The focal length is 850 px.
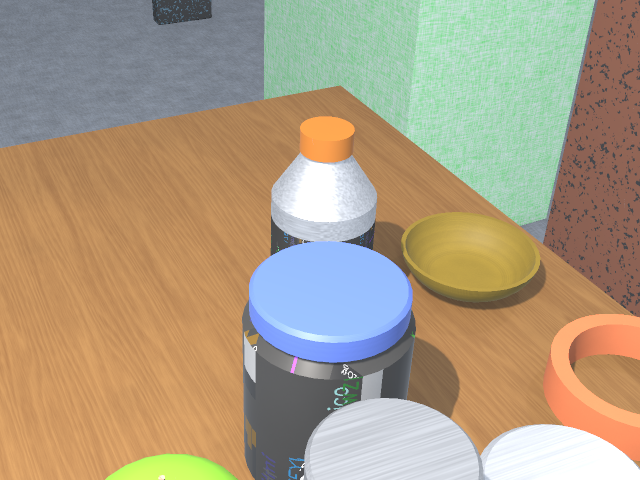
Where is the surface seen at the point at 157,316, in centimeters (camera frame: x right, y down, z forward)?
(-10.3, 4.9, 53.8)

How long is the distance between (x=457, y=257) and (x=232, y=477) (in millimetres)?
291

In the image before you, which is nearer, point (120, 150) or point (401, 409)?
point (401, 409)

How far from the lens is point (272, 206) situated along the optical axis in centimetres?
48.3

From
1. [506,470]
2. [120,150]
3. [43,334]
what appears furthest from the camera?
[120,150]

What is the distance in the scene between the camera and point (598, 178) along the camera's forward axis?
103.5cm

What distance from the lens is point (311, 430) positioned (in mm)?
381

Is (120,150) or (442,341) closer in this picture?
(442,341)

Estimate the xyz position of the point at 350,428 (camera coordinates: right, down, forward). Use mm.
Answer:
(12, 74, 334)

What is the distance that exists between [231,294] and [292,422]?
0.620 ft

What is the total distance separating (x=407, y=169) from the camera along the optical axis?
27.87 inches

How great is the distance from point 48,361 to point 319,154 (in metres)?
0.203

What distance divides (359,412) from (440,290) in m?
0.213

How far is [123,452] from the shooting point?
44.5 cm

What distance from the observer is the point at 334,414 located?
340 millimetres

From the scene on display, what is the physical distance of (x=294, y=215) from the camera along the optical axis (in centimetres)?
46.6

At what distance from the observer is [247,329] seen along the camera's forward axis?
386mm
